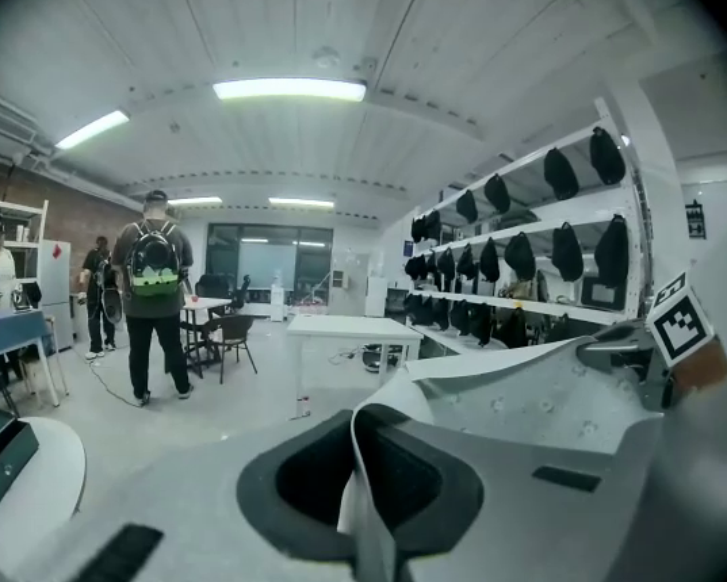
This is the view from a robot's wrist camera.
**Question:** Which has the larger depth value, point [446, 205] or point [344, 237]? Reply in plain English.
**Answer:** Point [344, 237] is further away.

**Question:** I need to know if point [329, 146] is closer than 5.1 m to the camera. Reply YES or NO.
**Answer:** YES.

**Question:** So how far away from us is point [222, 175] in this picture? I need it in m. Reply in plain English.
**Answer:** Estimated at 2.99 m.

